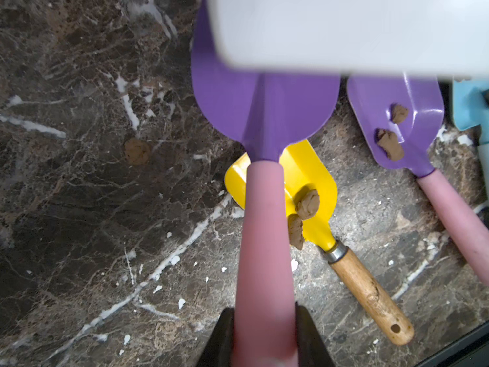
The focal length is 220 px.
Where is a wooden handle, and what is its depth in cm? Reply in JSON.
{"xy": [395, 324], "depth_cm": 8.0}
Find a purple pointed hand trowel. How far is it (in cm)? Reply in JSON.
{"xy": [373, 93], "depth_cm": 17.3}
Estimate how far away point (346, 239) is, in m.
0.196
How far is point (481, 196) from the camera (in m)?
0.202
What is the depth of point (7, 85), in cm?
16.7
